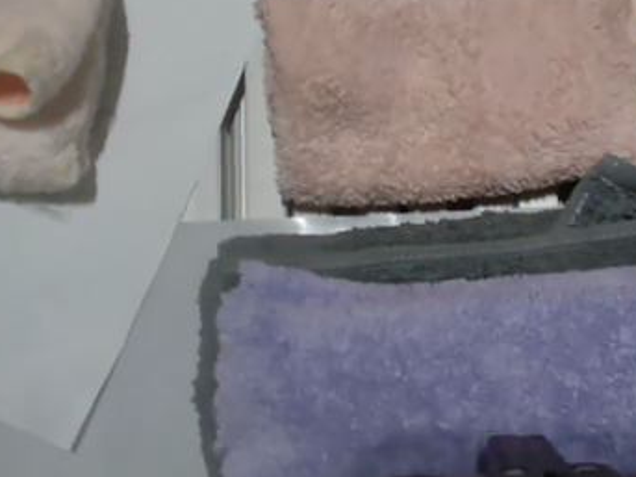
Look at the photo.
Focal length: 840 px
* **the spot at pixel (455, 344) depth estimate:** 241 millimetres.
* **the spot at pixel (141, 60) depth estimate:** 363 millimetres.
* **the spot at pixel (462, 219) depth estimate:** 315 millimetres.
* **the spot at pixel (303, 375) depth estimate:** 241 millimetres.
